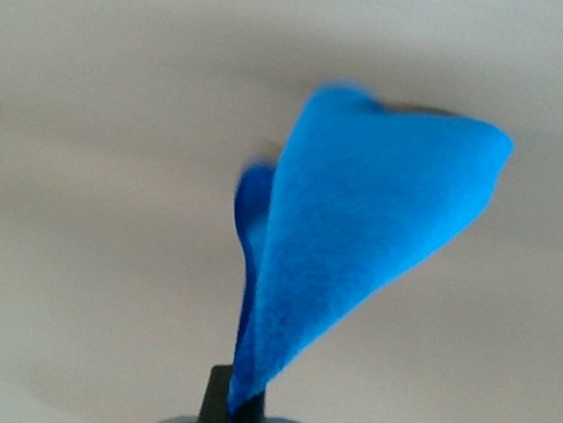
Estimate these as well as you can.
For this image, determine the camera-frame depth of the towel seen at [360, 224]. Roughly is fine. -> About 0.19 m.
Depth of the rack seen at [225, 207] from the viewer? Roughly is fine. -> No rack in view.
